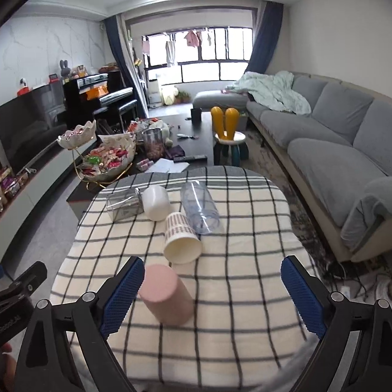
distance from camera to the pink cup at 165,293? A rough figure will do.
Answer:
0.20 m
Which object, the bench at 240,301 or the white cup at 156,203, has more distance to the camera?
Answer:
The white cup
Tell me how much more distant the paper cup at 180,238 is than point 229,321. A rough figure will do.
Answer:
0.07 m
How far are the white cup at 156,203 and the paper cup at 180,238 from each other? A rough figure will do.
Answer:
0.13 m
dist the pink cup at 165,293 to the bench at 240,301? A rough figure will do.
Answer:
0.15 m
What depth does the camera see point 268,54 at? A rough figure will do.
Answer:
2.36 m
